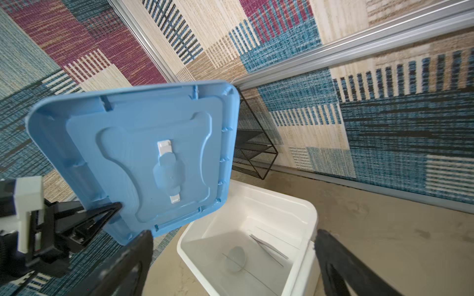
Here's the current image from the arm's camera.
1. How far to go forward till I'm level with the flipped-out white latch at pixel 165,148? [meters]
0.177 m
2. How far to go forward till I'm level with the blue lid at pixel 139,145? [meters]
0.162 m
3. how far left-right is the flipped-out white latch at pixel 165,148 relative to the hand
[meters]
left 0.108 m
